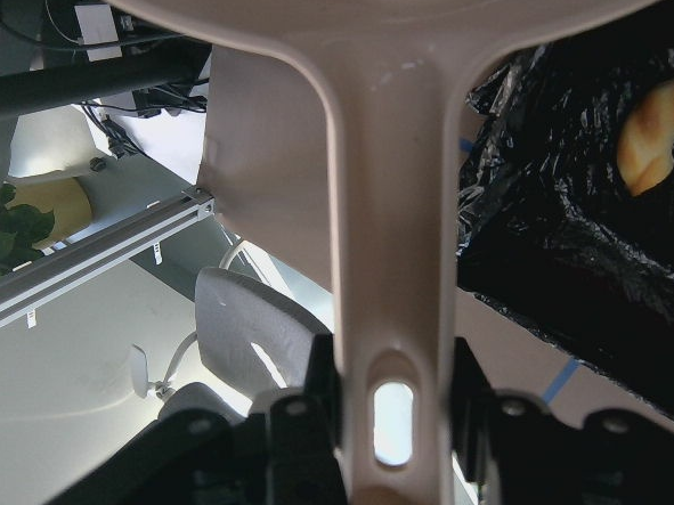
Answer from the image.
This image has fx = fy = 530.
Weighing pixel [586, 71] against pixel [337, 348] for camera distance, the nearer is pixel [337, 348].
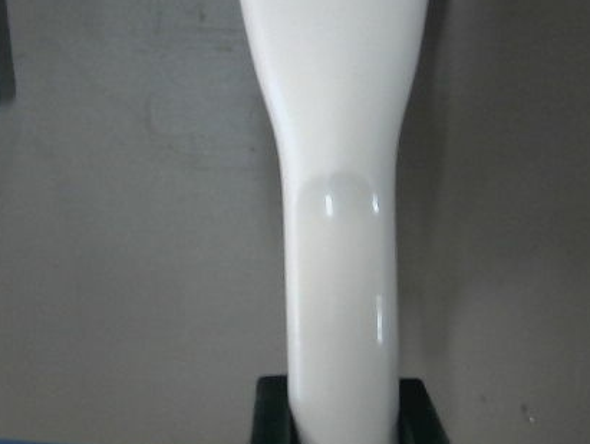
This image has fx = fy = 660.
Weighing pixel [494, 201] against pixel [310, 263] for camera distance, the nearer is pixel [310, 263].
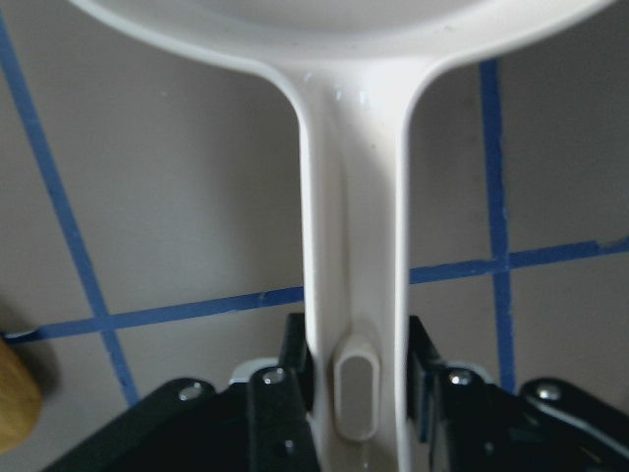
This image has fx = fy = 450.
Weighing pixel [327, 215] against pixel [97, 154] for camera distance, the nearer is pixel [327, 215].
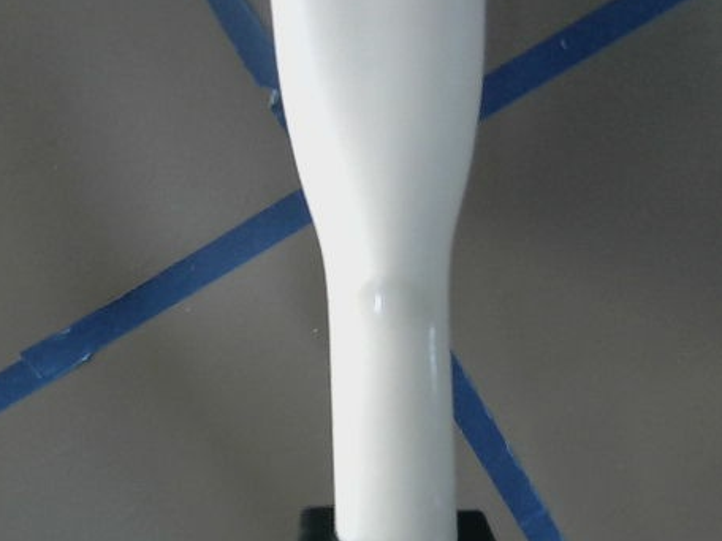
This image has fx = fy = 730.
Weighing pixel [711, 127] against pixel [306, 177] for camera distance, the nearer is pixel [306, 177].
